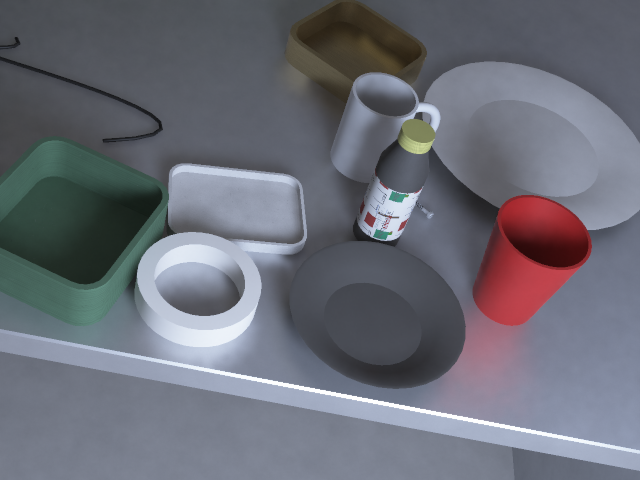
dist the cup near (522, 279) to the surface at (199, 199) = 11.8 in
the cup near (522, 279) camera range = 32.4 in
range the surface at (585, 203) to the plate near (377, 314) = 11.6 in
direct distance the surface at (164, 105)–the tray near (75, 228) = 7.5 in
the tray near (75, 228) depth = 32.8 in
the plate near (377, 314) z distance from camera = 33.4 in
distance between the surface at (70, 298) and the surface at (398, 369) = 10.8 in
